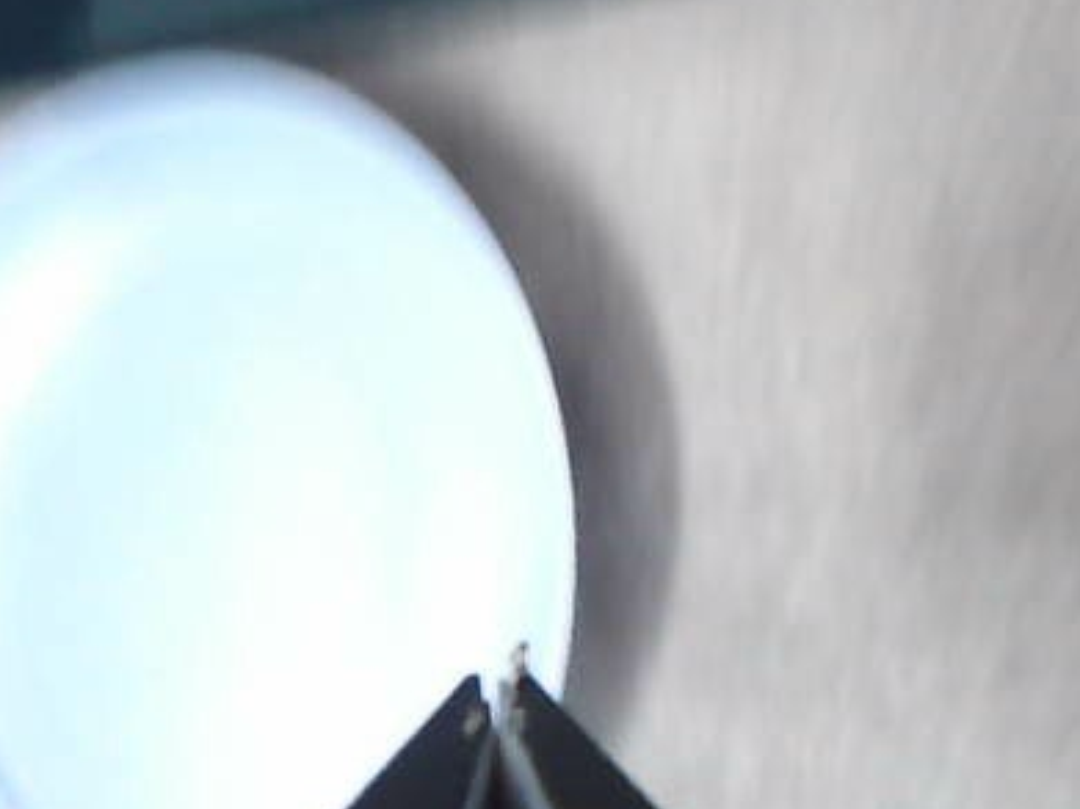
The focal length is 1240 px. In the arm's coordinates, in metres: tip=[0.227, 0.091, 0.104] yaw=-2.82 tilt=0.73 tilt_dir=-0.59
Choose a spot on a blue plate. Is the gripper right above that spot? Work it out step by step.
Blue plate: pixel (175, 501)
Where the gripper would land: (788, 740)
Gap right in the picture ≈ -0.132 m
Gap up in the picture ≈ 0.047 m
Picture right, in the arm's axes = (cos(yaw), sin(yaw)) = (cos(-2.82), sin(-2.82)) = (-0.949, -0.316)
Picture up, in the arm's axes = (-sin(yaw), cos(yaw)) = (0.316, -0.949)
Move = gap right · picture right + gap up · picture up = -0.132 · (-0.949, -0.316) + 0.047 · (0.316, -0.949) = (0.140, -0.003) m
New position = tip + move = (0.227, 0.091) + (0.140, -0.003) = (0.367, 0.088) m
Length of the move = √(0.140² + (-0.003)²) = 0.140 m
Lined up (within 0.02 m)? 0.140 ≥ 0.02, so no
